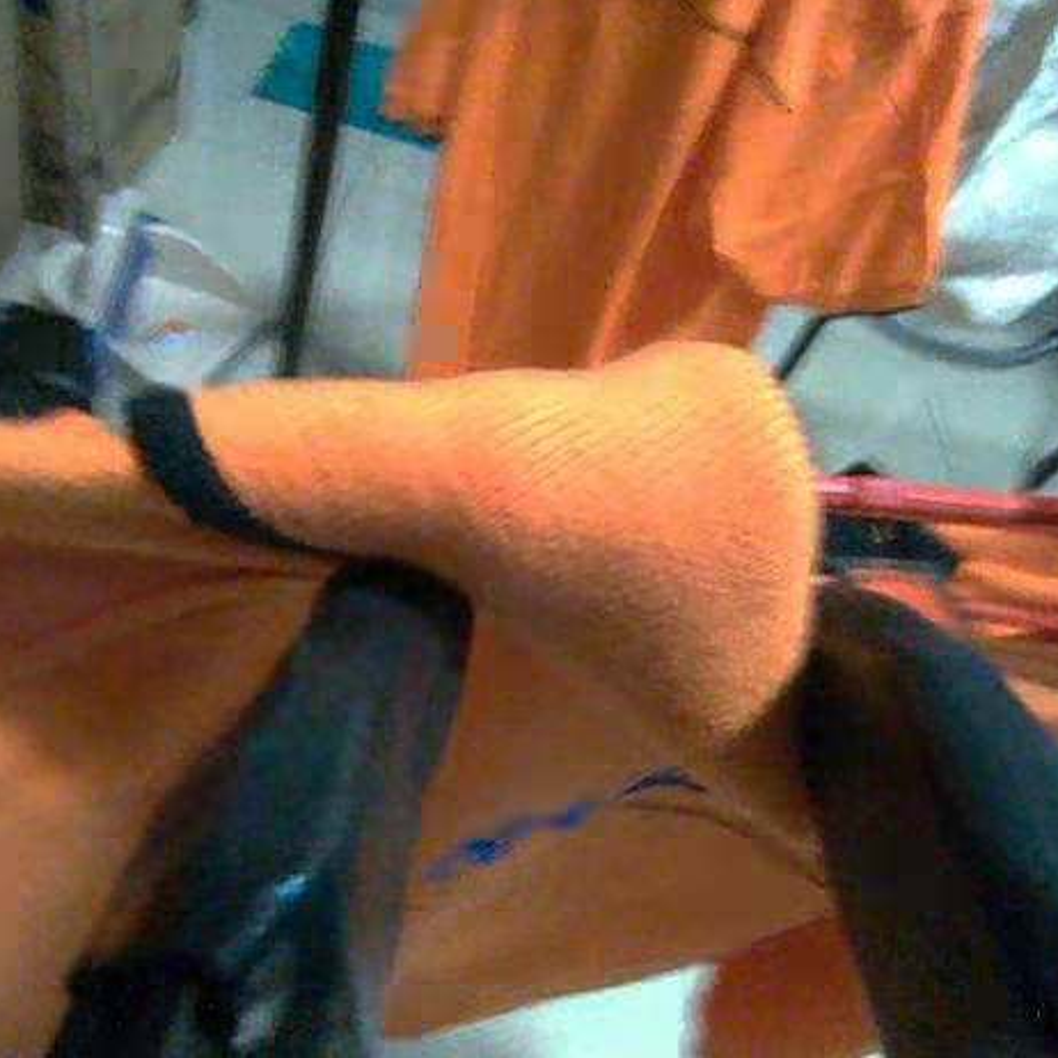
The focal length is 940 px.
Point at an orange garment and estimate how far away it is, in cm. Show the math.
Pixel: (685, 147)
Edge pixels: (440, 166), (953, 166)
Size in pixels = 953 - 440 = 513 px
True size ≈ 40.6 cm
Depth = focal length · true size / size in pixels = 940 · 40.6 / 513 = 74.4 cm
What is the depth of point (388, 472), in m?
0.080
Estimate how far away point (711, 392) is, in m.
0.085
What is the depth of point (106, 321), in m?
1.113
